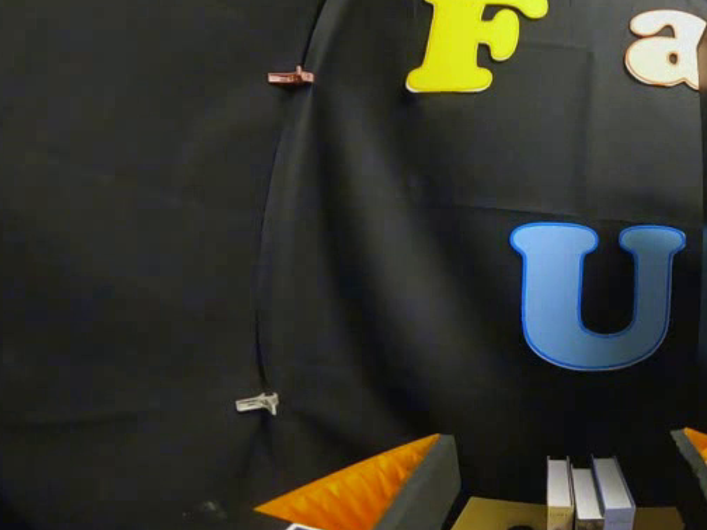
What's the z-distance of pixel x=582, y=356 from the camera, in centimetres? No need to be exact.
about 70 cm

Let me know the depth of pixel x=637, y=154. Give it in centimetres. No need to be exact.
about 66 cm

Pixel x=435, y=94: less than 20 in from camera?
no

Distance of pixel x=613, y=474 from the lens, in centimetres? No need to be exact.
about 43 cm

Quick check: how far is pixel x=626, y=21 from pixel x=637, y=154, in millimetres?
about 356 mm

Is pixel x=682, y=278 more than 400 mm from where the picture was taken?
yes

